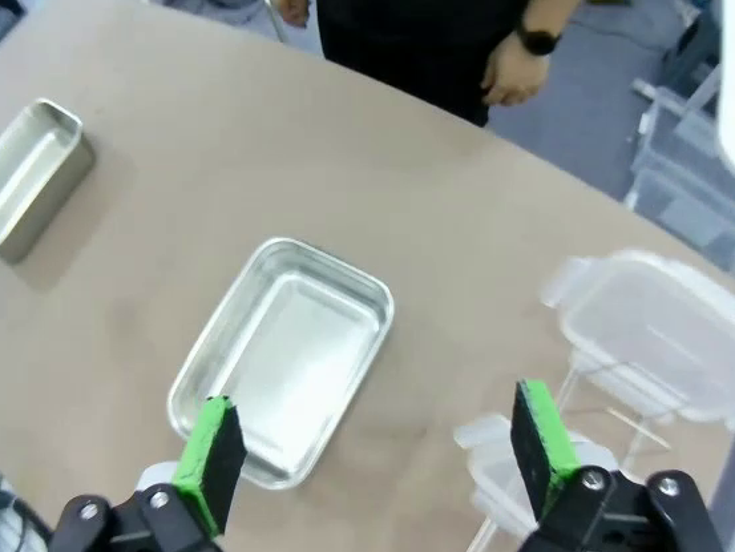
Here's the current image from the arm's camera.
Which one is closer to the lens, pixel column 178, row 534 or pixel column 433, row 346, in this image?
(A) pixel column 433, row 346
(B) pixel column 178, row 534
B
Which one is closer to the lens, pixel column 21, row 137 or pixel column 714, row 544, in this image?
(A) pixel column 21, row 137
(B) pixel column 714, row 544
B
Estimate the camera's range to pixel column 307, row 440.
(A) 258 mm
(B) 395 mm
B
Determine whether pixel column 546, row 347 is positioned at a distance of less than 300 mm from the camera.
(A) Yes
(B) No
B
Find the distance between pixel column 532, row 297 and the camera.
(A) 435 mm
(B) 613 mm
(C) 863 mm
A
